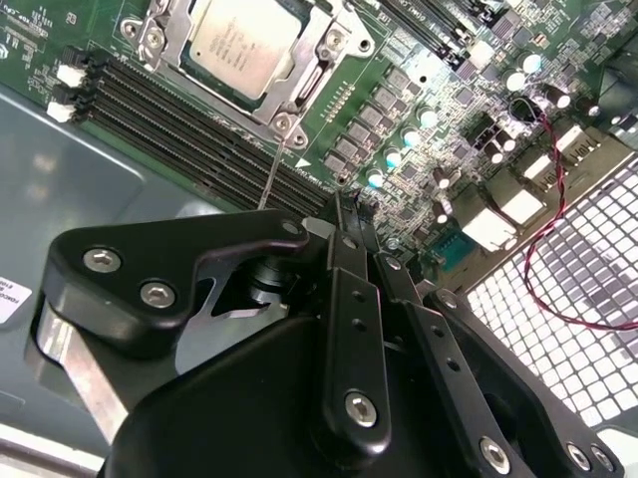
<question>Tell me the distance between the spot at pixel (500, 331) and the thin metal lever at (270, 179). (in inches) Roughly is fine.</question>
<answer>5 in</answer>
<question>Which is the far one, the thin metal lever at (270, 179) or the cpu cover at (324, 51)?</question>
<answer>the thin metal lever</answer>
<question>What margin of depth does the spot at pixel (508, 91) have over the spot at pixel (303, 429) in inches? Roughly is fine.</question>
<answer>5 in</answer>
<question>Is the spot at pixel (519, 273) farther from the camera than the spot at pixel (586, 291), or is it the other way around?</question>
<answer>the spot at pixel (519, 273)</answer>
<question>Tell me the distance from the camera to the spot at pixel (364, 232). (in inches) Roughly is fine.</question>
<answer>6 in</answer>
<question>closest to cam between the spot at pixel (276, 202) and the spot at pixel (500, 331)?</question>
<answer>the spot at pixel (500, 331)</answer>
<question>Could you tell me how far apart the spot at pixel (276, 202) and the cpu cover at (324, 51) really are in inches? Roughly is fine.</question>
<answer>3 in</answer>
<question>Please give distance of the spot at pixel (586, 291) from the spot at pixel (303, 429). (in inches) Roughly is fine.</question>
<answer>6 in</answer>
